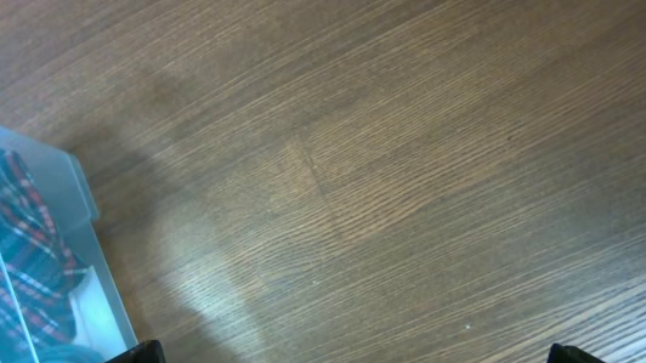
In the pointing direction, the distance still to close between the jaws and the plaid cloth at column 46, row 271 is 16.4 cm.
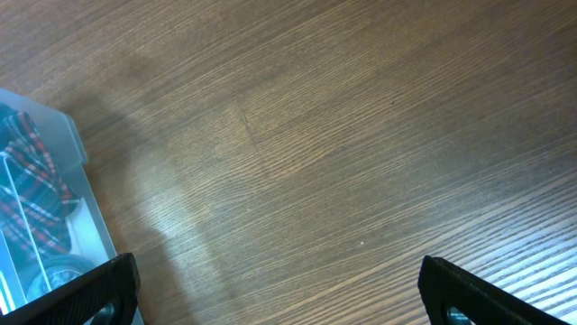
In the pointing direction, the distance still to close between the jaws and the plaid cloth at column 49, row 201 is 16.4 cm.
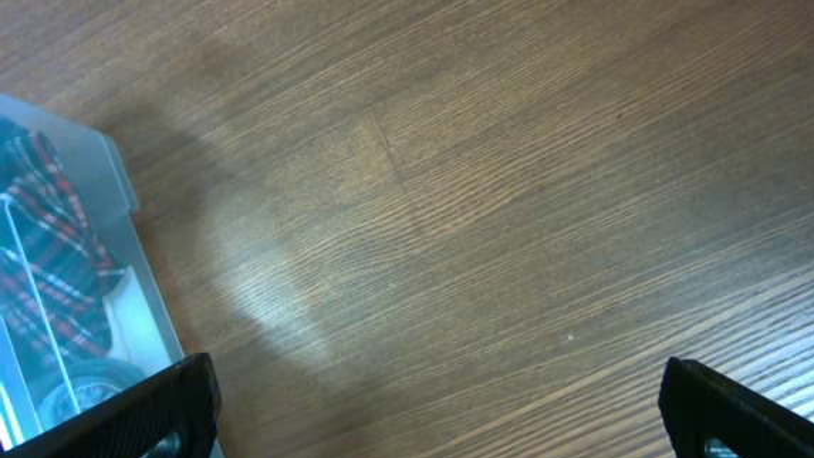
In the pointing direction, the distance still to close between the jaws and the plaid cloth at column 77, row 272 is 16.4 cm.
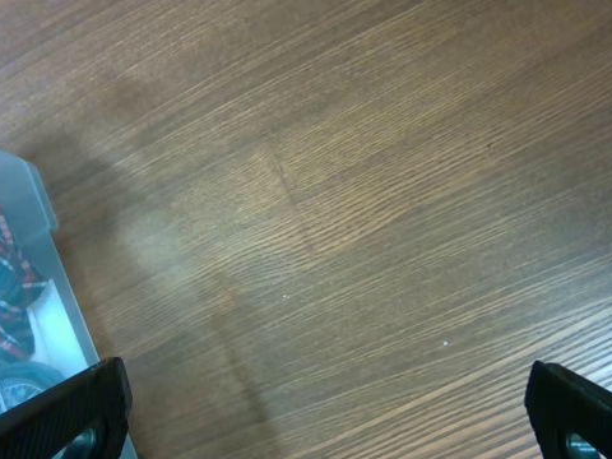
In the pointing direction, the distance still to close between the jaws and the plaid cloth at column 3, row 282 is 16.5 cm.
